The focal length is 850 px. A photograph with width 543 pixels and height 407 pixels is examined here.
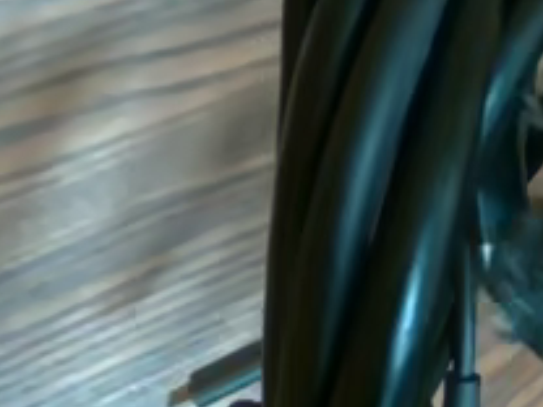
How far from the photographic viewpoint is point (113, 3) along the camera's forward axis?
8.60 inches

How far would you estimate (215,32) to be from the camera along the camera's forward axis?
9.06 inches

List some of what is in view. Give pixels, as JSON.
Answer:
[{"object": "cables", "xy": [379, 173]}]

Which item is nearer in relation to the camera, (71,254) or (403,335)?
(403,335)

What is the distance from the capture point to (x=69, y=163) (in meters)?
0.22

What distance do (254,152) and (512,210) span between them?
0.428 feet

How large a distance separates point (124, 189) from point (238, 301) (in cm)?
4.7

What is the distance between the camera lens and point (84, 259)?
0.23m

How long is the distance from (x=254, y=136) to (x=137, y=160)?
0.111 feet

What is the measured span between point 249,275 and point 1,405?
7.3cm

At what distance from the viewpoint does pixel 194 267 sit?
23.7 centimetres

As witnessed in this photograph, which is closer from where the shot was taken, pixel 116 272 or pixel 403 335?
pixel 403 335

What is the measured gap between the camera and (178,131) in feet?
0.75

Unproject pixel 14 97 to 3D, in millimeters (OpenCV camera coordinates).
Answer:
(-64, -27, 212)

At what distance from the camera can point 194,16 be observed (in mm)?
227

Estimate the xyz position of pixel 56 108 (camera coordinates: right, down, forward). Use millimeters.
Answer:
(-55, -24, 217)

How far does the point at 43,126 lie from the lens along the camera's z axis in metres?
0.22
